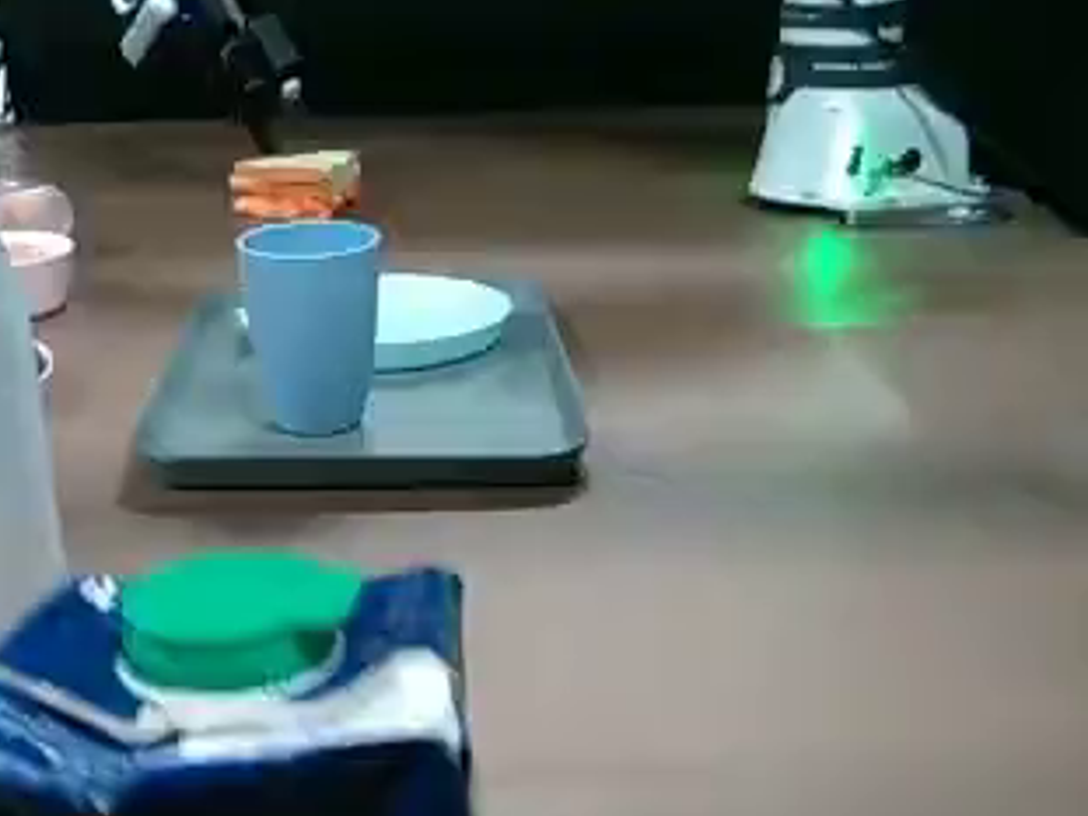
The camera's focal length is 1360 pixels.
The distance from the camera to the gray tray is 786 millimetres.
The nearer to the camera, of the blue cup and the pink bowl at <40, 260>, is the blue cup.
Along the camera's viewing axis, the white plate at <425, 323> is 876 millimetres out.
